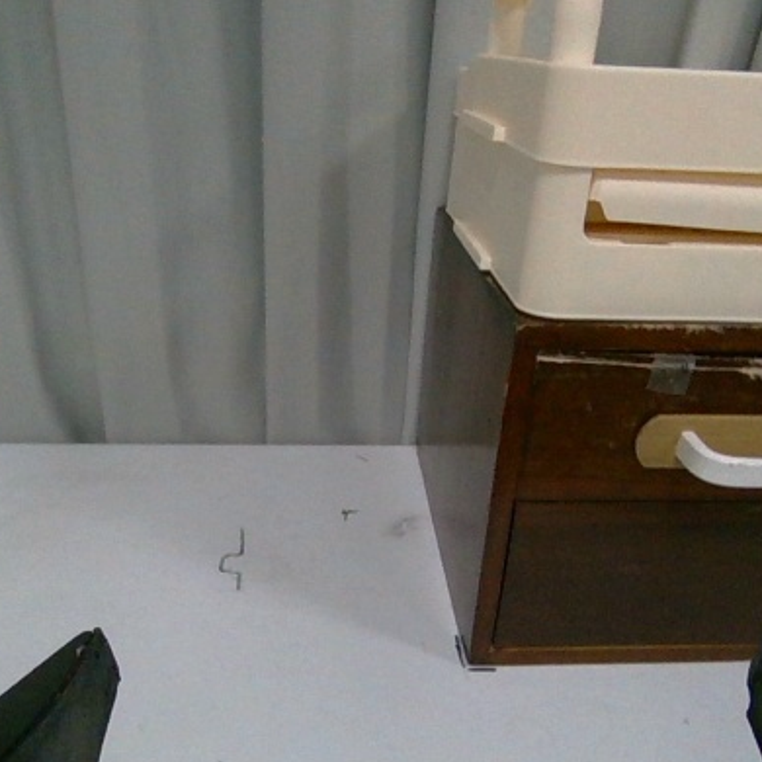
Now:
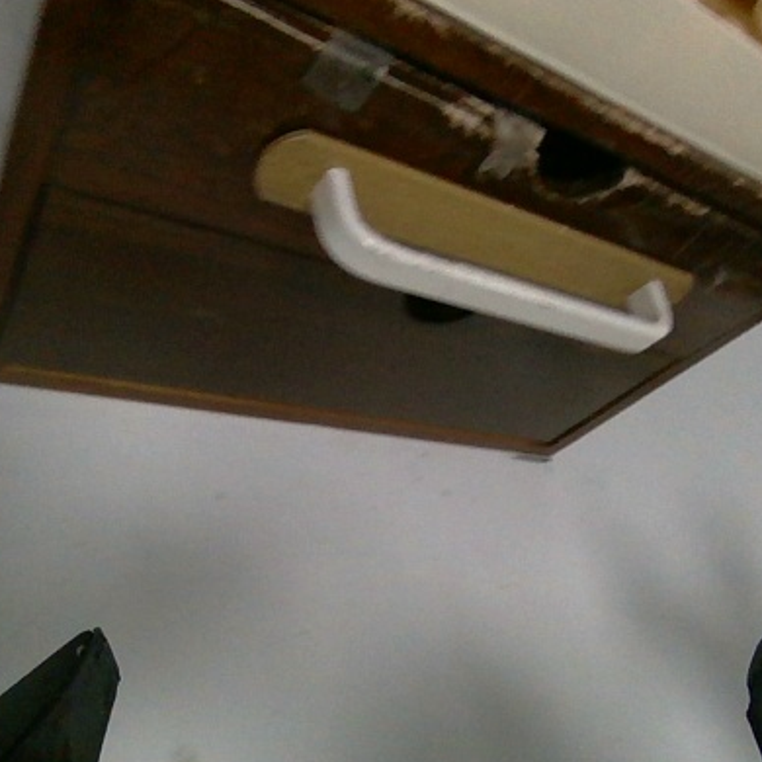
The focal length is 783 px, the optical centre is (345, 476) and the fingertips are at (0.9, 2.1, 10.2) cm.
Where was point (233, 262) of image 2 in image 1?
[639, 520]
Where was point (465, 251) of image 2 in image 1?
out of view
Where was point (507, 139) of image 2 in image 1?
out of view
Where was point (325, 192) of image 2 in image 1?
[683, 445]
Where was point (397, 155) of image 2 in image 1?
[723, 410]
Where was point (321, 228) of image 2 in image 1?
[688, 465]
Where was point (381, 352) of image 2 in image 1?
out of view
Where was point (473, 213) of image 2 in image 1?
out of view
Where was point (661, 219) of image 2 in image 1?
out of view
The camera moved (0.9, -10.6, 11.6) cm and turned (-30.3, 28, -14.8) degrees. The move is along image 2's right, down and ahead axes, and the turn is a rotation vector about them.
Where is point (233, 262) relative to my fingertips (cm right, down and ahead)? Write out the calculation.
In image 1: (639, 520)
Lens distortion: small
With the camera's turn undone = (639, 520) rotated by (30.3, -28, 14.8) degrees = (283, 111)
Disparity in y = 111 - 262 = -151 px
Pixels from centre = 111 - 476 = -365 px
Depth = (focal length * move down - pixels from centre * move ahead) / disparity = (783 * (-10.6) - (-365) * 11.6) / (-151) = (-8299.8 - (-4234)) / (-151) = -4065.8 / (-151) = 26.9 cm
Right of the camera = (x - centre x) * depth / focal length = (233 - 345) * 26.9 / 783 = -3.8 cm
Down from the camera = (y - centre y) * depth / focal length = (262 - 476) * 26.9 / 783 = -7.4 cm
From the fingertips = (right, down, depth) - fingertips = (-3.8, -7.4, 26.9) - (0.9, 2.1, 10.2) = (-4.7, -9.5, 16.7) cm
Is that point where the fingertips would close? no
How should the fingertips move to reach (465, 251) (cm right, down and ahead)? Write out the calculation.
In image 1: out of view, so can't triangulate
Depth: about 28.3 cm
Right of the camera = (x - centre x) * depth / focal length = (465 - 345) * 28.3 / 783 = 4.3 cm
Down from the camera = (y - centre y) * depth / focal length = (251 - 476) * 28.3 / 783 = -8.1 cm
From the fingertips = (right, down, depth) - fingertips = (4.3, -8.1, 28.3) - (0.9, 2.1, 10.2) = (3.4, -10.2, 18.1) cm
Is that point where the fingertips would close? no
